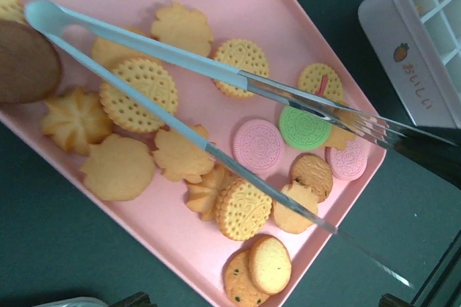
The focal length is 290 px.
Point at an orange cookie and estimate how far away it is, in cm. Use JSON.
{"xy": [185, 162], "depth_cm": 19.7}
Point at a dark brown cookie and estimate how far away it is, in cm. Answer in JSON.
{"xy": [19, 65], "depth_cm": 15.7}
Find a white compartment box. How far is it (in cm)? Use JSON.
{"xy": [449, 33], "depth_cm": 28.2}
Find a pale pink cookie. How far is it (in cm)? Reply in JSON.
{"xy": [259, 148], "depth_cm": 23.0}
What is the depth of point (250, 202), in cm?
20.8
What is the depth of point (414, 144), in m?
0.120
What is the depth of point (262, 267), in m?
0.215
